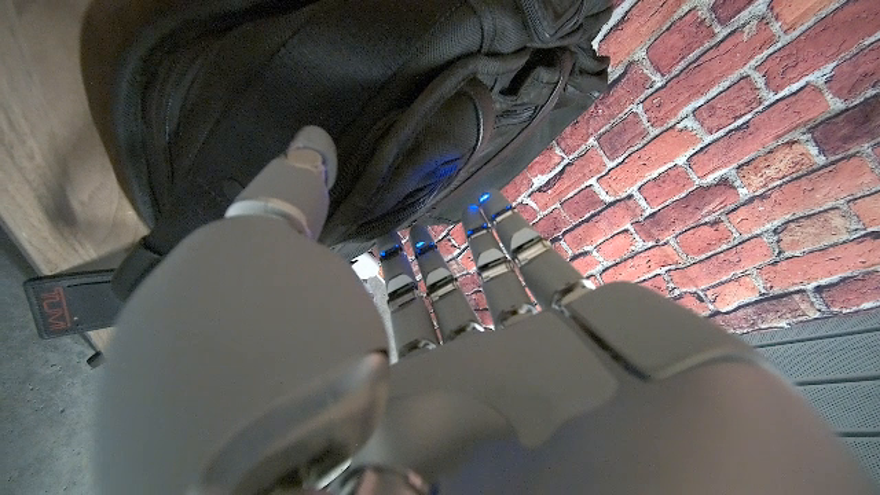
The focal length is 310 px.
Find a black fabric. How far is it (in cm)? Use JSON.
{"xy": [444, 84], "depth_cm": 15.3}
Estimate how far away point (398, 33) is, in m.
0.143
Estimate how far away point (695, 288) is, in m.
0.719
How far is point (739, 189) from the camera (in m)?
0.594
